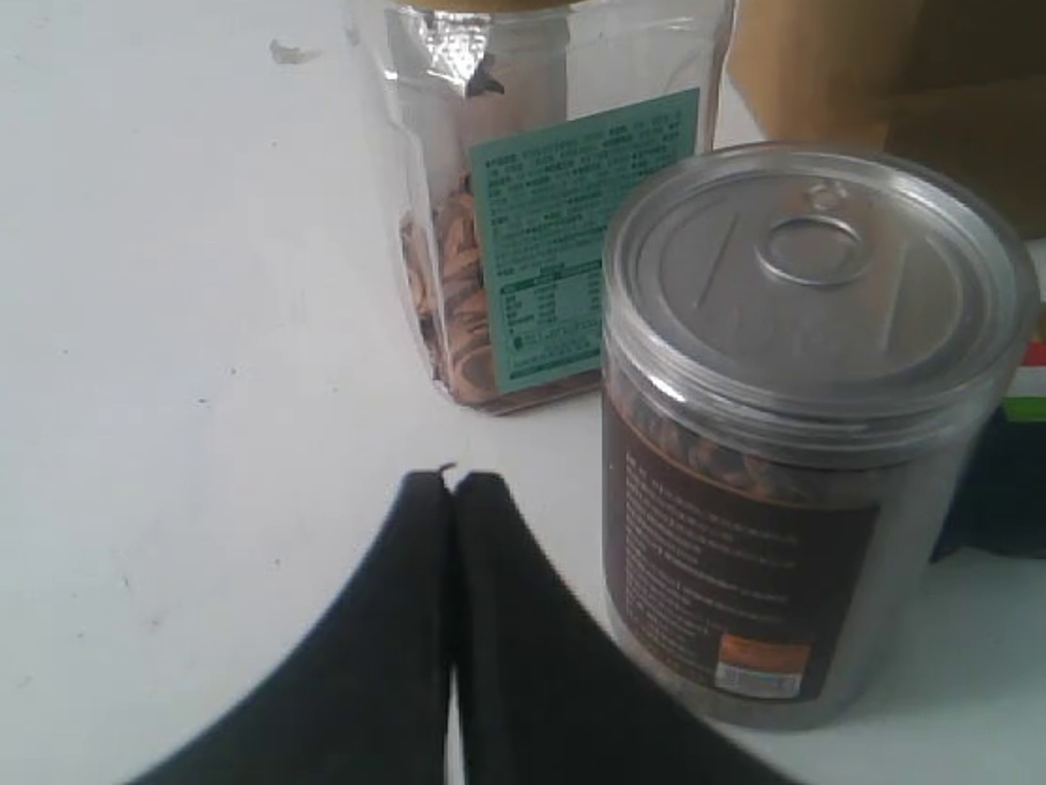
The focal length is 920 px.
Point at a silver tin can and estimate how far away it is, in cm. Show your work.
Position in the image: (809, 428)
Opposite edges: (602, 344), (951, 505)
Size in the image = sqrt((951 - 602)^2 + (505 - 344)^2) = 384 px
Physical size ≈ 7.0 cm
Depth = focal length * physical size / size in the image = 920 * 7.0 / 384 = 16.8 cm
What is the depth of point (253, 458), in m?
0.310
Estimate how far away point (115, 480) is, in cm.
30.8
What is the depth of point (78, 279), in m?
0.389
